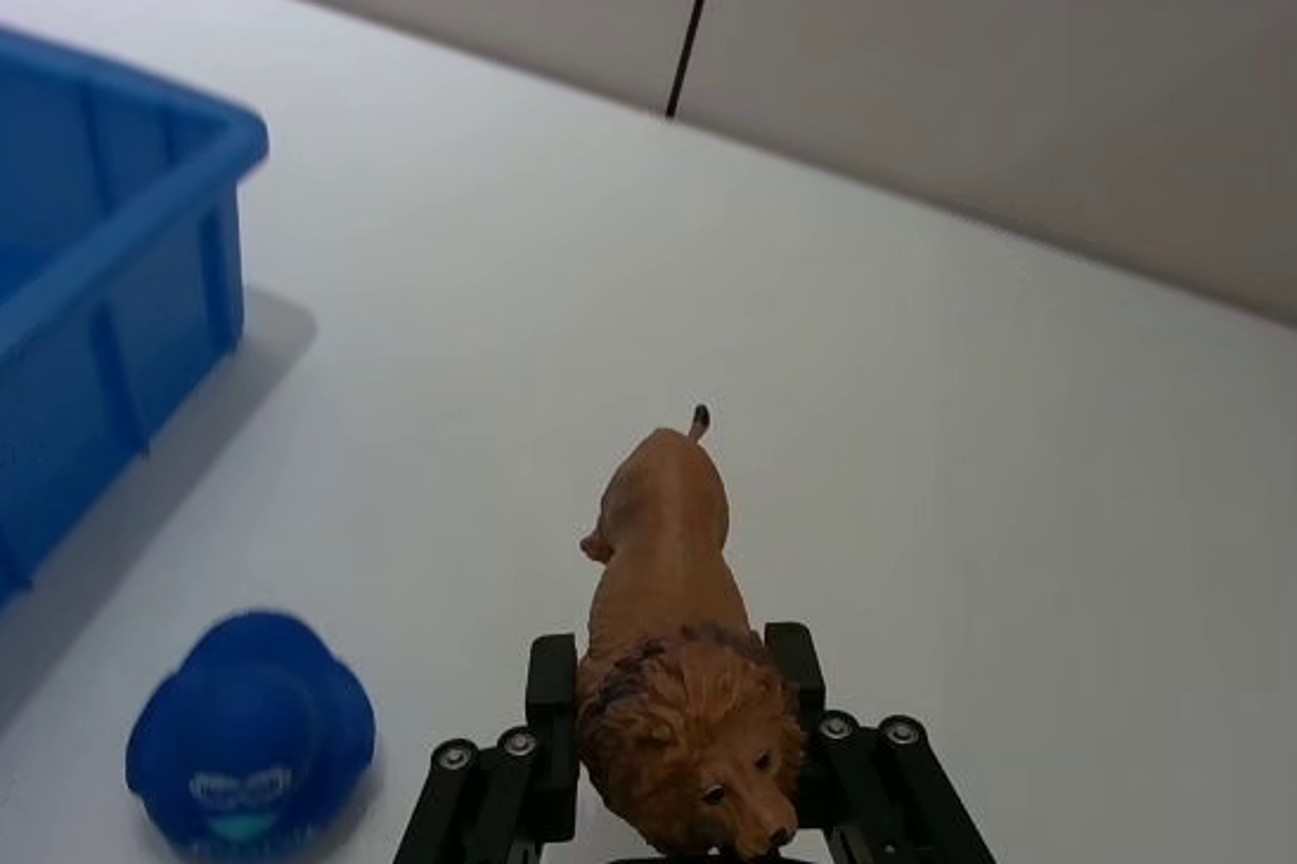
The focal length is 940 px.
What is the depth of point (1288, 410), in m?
0.41
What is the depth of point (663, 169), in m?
0.44
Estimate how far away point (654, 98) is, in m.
0.48
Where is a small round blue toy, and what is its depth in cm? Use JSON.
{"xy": [252, 746], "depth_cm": 17.0}
